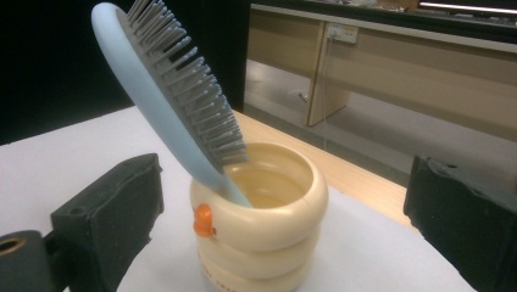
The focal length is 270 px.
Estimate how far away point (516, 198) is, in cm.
6.3
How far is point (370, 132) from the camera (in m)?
1.876
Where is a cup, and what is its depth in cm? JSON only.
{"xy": [257, 240], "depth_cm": 16.4}
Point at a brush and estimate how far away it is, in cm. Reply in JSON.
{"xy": [207, 142], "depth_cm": 16.4}
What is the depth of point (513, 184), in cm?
146.2
